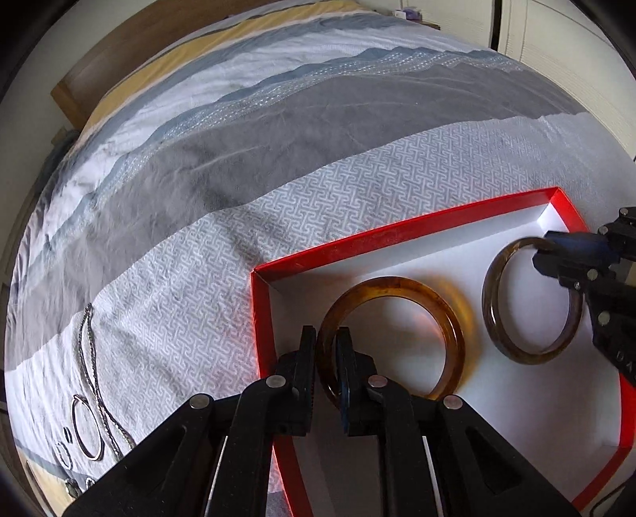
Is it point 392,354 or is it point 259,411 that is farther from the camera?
point 392,354

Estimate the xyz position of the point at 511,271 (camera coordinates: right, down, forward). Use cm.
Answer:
(11.4, 0.0, 11.6)

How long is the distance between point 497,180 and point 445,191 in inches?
1.95

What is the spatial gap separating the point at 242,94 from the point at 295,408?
36.6 centimetres

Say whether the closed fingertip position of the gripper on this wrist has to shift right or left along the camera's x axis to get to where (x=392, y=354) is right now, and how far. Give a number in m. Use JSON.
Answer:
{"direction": "right", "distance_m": 0.035}

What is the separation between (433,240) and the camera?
118 mm

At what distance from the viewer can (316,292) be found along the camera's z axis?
13.0 centimetres

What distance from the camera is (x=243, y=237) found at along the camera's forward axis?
0.493ft

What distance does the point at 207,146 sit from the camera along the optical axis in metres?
0.209

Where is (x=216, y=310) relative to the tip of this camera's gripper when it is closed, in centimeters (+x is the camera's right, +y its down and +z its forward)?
(-6.3, -1.1, 0.4)

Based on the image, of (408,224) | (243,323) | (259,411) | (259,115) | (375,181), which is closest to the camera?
(259,411)

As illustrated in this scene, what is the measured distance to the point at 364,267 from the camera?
124 millimetres

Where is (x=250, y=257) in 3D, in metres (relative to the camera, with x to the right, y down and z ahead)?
(-0.044, -0.008, 0.144)

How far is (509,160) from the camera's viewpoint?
14.3 cm

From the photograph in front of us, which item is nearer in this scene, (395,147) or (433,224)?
(433,224)

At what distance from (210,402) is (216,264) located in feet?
0.320

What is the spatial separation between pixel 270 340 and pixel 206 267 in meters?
0.076

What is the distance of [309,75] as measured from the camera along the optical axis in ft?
0.838

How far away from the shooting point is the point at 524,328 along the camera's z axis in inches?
4.05

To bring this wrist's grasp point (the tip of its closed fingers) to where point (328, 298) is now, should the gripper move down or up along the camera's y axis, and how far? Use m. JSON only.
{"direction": "up", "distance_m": 0.020}

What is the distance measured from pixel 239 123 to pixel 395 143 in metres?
0.167

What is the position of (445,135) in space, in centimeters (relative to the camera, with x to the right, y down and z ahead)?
(10.1, -11.2, 16.2)

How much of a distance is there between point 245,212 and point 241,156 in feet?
0.228

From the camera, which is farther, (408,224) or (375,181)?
(375,181)

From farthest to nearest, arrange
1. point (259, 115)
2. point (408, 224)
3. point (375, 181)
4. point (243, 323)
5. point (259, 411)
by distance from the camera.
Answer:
point (259, 115), point (375, 181), point (243, 323), point (408, 224), point (259, 411)

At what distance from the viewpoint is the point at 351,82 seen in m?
0.227

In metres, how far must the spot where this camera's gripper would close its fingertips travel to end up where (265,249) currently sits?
0.060
